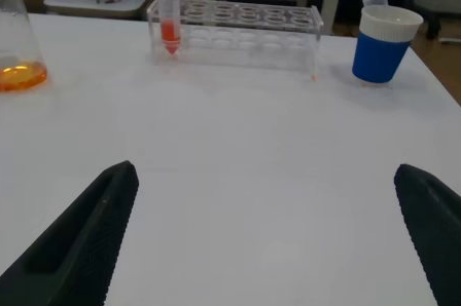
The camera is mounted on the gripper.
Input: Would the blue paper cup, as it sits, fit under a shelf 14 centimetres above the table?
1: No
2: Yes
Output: 2
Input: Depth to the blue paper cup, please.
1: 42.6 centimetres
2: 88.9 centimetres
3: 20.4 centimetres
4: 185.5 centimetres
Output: 1
